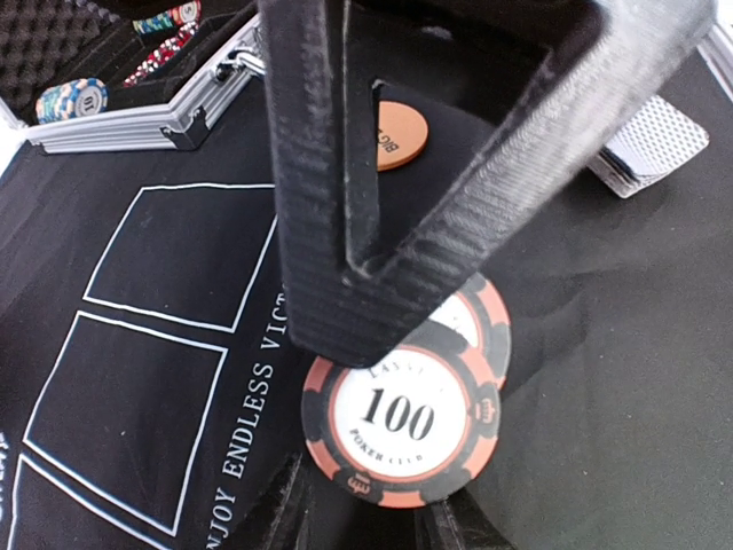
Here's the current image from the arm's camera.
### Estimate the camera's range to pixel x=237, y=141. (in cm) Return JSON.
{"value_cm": 19.4}

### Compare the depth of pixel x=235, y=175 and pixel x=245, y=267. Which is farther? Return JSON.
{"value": "pixel x=235, y=175"}

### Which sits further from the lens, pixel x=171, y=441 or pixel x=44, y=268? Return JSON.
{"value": "pixel x=44, y=268"}

